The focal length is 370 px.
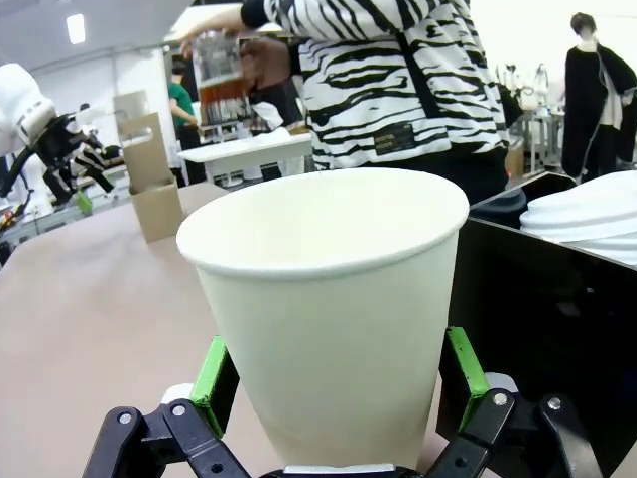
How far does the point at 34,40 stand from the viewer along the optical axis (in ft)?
9.94

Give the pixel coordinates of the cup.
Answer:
[328, 300]

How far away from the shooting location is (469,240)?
0.14 metres

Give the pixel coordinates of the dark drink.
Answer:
(224,95)

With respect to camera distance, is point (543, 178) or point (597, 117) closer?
point (543, 178)

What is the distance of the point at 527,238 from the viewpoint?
119 mm

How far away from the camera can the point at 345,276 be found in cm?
7.1

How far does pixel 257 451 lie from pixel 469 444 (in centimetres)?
16.5

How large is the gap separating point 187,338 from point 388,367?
0.28 metres

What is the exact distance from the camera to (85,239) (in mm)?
693

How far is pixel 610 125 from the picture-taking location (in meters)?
1.98

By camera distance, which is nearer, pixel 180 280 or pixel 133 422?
pixel 133 422

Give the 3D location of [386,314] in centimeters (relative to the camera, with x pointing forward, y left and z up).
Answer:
(7.8, -1.5, -1.6)

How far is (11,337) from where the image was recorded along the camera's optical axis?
34.2cm

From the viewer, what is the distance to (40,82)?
447.0 centimetres

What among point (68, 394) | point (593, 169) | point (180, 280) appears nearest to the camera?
point (68, 394)

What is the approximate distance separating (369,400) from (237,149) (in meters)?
1.81

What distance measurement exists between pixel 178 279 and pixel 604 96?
9.528 feet

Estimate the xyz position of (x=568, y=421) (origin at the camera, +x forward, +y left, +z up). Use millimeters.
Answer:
(74, -68, -49)
